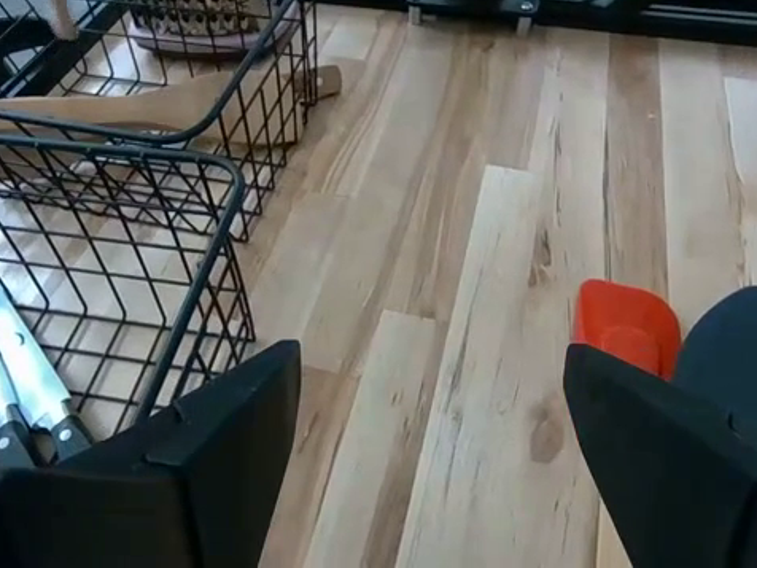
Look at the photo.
How far must the end effector move forward until its tips are level with the black handle @ (11,438)?
1) 19.7cm
2) 13.2cm
2
Report the horizontal and vertical correction that brings the gripper in line with the black handle @ (11,438).
1) 21.3cm left and 11.5cm down
2) 21.3cm right and 11.5cm down
3) 21.3cm right and 11.5cm up
4) 21.3cm left and 11.5cm up
1
